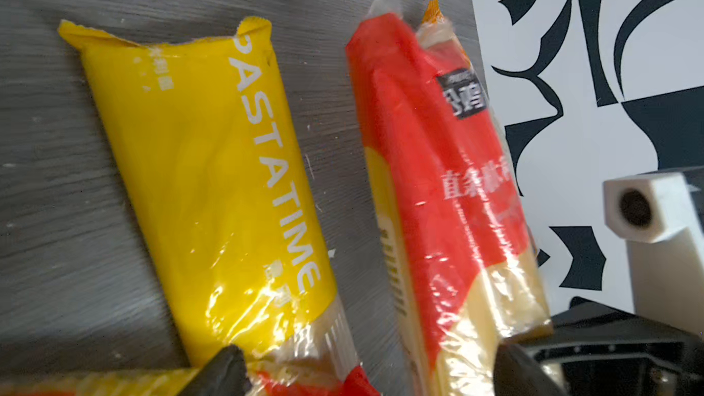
1. Before approaching the yellow PASTATIME pack at <209, 173>, how far must I move horizontally and vertically to be lined up in m?
left: 0.069 metres, up: 0.018 metres
2. Tell me the distance between the camera and the yellow PASTATIME pack at <209, 173>. In m, please.
0.153 metres
